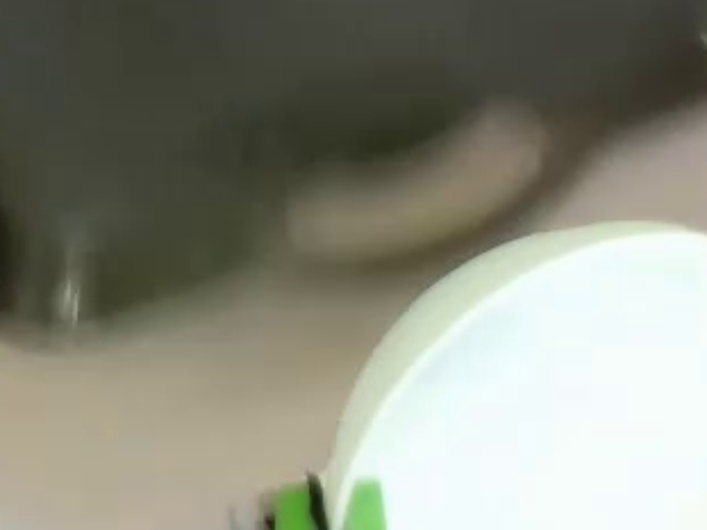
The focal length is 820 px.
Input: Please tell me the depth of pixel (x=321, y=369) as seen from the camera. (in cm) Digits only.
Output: 32.4
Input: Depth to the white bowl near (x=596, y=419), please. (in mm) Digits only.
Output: 168
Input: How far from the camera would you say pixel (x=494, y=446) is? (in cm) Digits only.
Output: 16.7
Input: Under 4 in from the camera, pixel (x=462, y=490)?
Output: No
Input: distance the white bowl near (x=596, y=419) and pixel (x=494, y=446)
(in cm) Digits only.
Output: 2.3
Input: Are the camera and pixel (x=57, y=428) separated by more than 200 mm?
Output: Yes
